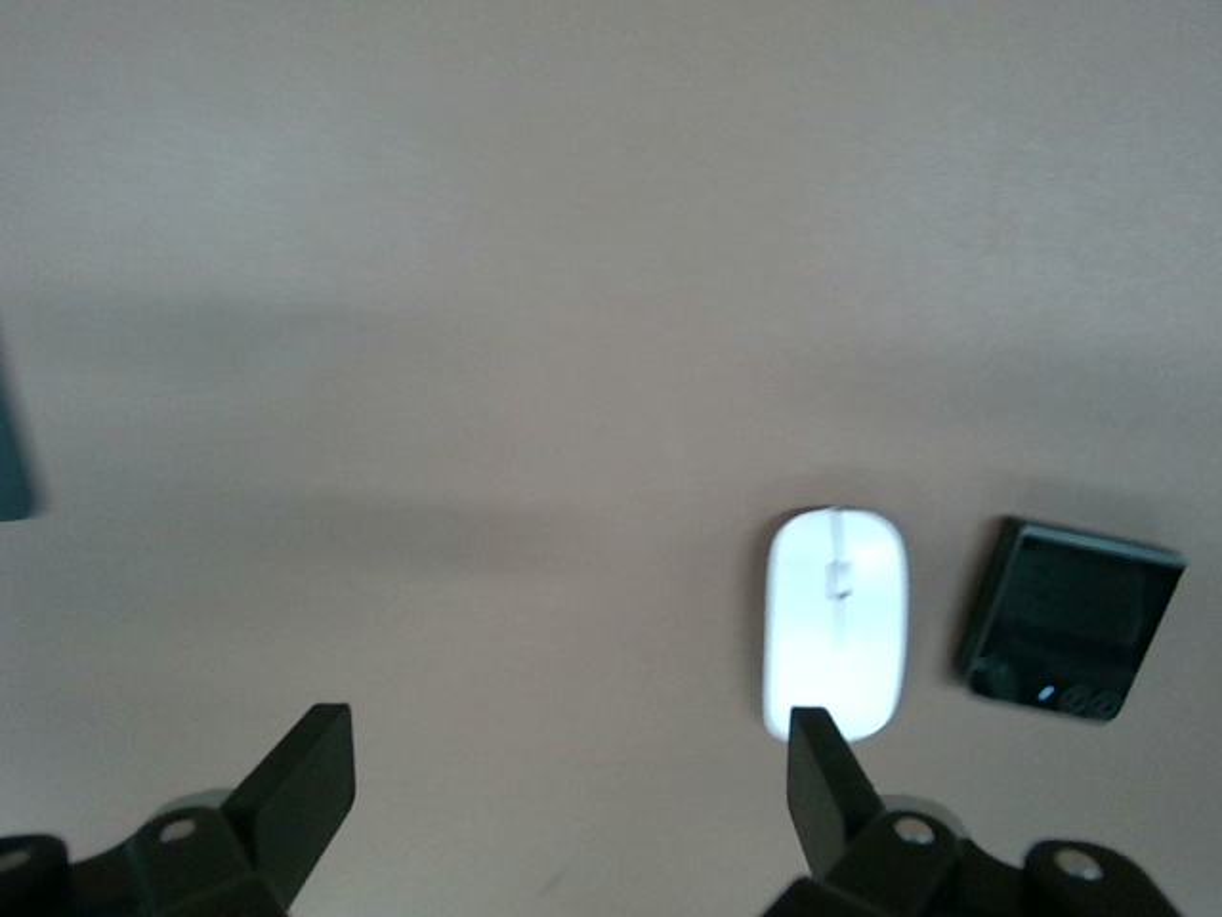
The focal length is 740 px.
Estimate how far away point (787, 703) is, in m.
0.32
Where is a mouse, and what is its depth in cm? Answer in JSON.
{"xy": [837, 562], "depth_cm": 30.4}
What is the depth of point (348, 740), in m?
0.15
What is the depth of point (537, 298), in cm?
30.7
